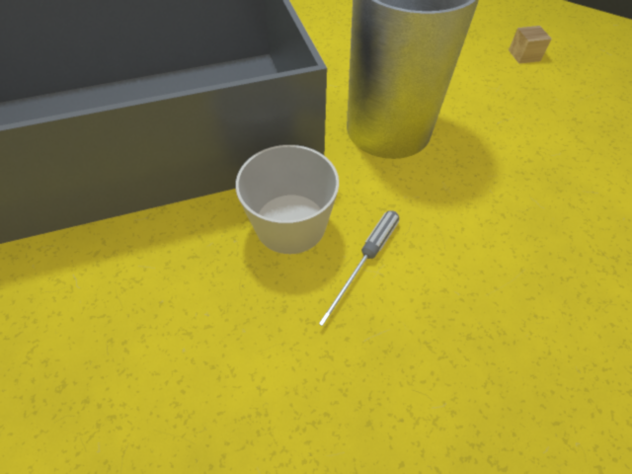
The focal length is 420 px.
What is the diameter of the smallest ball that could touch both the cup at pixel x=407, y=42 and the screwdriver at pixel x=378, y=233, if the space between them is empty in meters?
0.069 m
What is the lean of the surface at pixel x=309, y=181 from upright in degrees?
9 degrees
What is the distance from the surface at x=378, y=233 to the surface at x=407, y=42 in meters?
0.142 m
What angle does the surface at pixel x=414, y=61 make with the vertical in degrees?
2 degrees
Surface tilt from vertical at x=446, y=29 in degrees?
2 degrees
